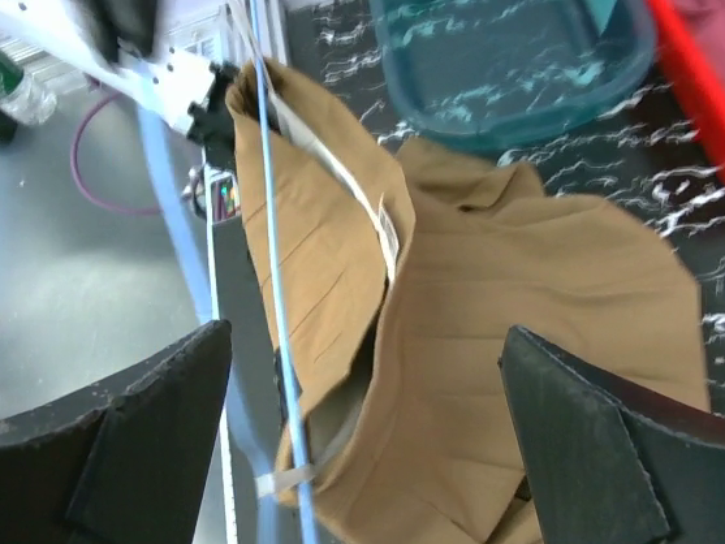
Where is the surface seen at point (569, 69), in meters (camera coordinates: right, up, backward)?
(0.229, 0.224, -0.554)

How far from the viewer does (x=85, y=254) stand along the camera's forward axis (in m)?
0.641

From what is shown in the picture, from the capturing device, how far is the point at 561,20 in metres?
0.579

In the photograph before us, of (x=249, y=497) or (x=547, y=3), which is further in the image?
(x=547, y=3)

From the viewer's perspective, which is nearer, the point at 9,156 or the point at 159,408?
the point at 159,408

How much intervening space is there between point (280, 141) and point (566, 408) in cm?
27.0

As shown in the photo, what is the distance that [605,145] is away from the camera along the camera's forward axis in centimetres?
51.6

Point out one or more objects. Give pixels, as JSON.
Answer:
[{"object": "hanger wire", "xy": [276, 272]}]

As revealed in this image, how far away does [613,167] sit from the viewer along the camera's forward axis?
0.506 meters

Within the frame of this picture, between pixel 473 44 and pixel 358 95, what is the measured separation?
148mm

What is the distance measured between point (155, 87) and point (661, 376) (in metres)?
0.506

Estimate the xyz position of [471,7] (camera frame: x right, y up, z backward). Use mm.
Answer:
(135, 327, -620)

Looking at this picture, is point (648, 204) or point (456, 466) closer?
point (456, 466)

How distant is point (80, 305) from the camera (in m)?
0.614

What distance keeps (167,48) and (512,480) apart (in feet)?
1.526

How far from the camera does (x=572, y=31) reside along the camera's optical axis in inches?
22.44

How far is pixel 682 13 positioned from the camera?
0.493 m

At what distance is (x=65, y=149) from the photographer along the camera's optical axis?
2.354 feet
